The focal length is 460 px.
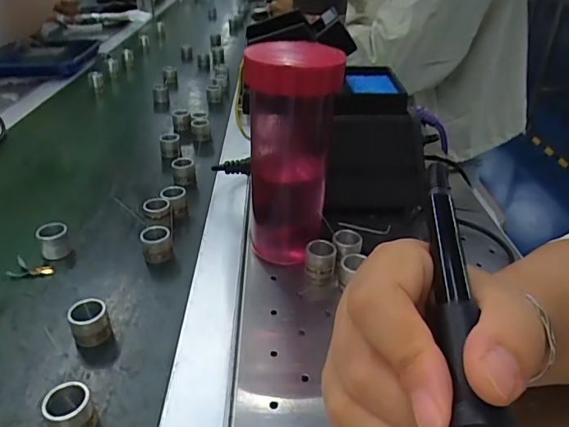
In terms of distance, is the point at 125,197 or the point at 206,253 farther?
the point at 125,197

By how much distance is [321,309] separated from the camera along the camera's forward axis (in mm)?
355

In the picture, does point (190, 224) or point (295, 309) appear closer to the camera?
point (295, 309)

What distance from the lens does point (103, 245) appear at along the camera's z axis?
16.79 inches

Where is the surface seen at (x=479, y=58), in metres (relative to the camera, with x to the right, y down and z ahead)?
(0.339, -0.268, 0.802)

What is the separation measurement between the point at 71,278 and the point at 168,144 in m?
0.261

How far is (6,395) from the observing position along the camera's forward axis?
0.288m

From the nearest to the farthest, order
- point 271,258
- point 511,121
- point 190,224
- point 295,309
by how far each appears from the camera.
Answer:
point 295,309
point 271,258
point 190,224
point 511,121

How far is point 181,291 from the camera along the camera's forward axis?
365 millimetres

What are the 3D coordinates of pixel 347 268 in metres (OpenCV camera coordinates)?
(0.049, 0.043, 0.359)

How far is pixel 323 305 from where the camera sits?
358mm

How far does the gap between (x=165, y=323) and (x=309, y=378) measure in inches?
4.46

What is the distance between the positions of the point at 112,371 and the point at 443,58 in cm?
76.3

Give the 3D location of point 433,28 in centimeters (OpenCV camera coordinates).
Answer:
(24.1, -29.8, 74.6)

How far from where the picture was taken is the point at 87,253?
1.368 ft

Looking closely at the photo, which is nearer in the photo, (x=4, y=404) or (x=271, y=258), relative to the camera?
(x=4, y=404)

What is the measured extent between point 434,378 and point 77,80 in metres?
0.865

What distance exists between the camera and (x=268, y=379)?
0.975ft

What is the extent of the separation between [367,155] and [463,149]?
586 millimetres

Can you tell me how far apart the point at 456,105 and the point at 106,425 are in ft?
2.587

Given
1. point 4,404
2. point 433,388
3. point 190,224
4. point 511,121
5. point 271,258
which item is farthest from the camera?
point 511,121

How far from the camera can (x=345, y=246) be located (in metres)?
0.384

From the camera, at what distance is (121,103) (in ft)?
2.994
